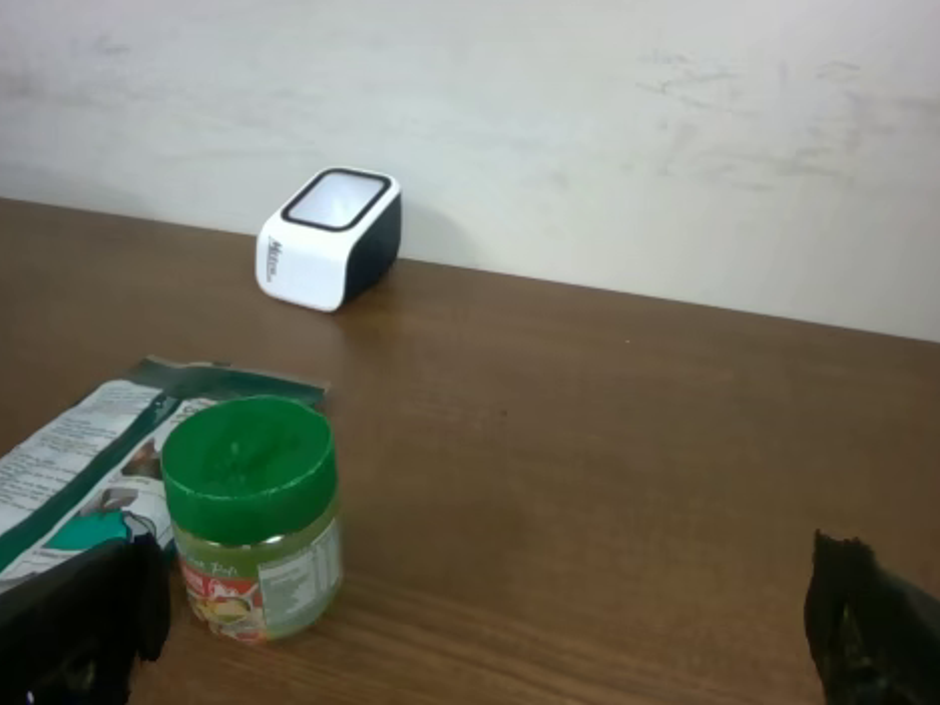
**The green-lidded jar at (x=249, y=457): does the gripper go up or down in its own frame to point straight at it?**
down

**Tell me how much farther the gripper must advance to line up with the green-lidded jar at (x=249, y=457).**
0.137 meters

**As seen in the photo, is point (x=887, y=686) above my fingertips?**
no

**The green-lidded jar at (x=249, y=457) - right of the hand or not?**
no

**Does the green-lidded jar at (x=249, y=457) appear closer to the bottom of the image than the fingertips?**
no

